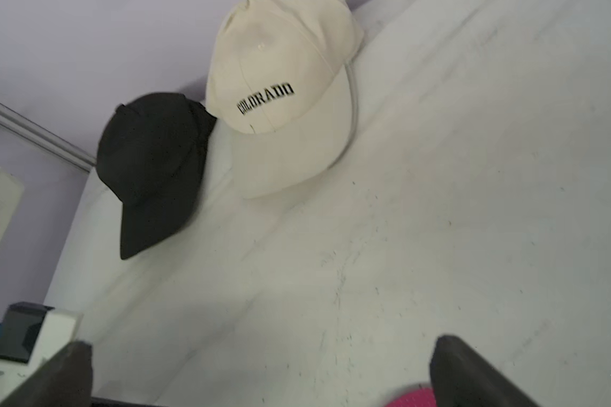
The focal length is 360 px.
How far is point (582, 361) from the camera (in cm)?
21.1
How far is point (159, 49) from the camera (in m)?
0.613
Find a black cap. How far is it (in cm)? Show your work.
Pixel: (152, 150)
Opposite edges: (96, 164), (199, 187)
Span in the image = √((199 - 96)² + (187 - 164)²) = 106 px
Actual span ≈ 16.1 cm
Depth = focal length × actual span / span in the image = 360 × 16.1 / 106 = 54.7 cm
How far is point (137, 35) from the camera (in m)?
0.595
